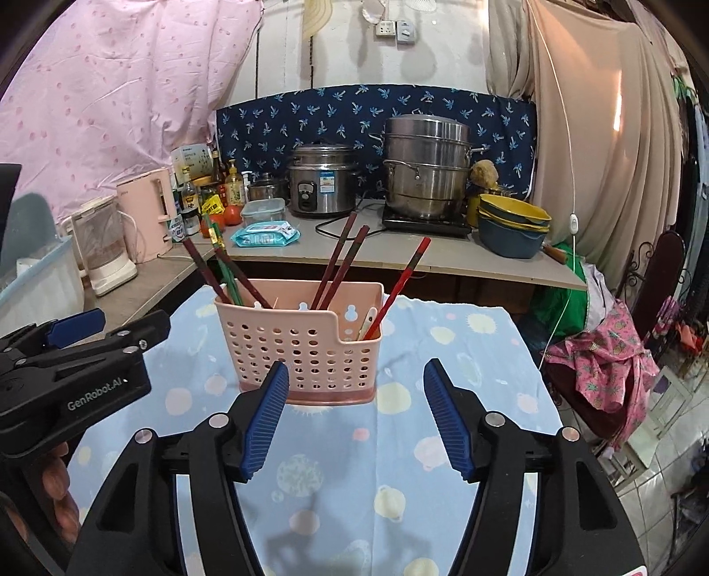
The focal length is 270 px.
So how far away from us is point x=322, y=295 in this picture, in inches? 12.7 inches, roughly.
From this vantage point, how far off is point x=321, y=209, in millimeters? Maybe 896 millimeters.
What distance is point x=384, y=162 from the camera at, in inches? Depth: 30.9 inches.
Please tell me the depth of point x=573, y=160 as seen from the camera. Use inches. The depth is 28.6 inches.
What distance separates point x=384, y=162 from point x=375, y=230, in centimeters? 22.0 centimeters or so.
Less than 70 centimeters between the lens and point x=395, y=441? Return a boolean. True
